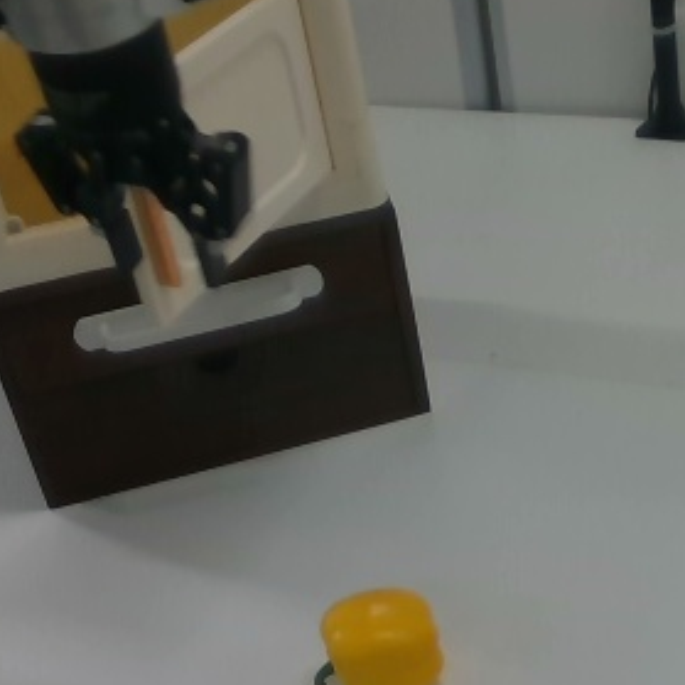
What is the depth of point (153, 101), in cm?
81.5
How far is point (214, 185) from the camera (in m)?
0.849
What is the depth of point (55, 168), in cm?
88.4
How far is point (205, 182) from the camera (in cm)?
88.3
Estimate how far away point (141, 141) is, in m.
0.844
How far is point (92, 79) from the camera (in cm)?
79.0
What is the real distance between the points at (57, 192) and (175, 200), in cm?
8.6
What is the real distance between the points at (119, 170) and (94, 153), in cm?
2.0
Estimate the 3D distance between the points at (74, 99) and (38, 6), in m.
0.060
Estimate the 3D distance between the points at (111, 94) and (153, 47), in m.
0.034
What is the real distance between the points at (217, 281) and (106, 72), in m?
0.163
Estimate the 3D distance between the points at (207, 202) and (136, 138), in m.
0.063
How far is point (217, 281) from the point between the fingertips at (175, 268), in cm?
3.5
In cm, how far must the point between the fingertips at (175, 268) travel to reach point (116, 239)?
4.0
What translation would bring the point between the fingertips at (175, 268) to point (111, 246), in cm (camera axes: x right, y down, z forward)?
-3.7, -1.2, -1.3
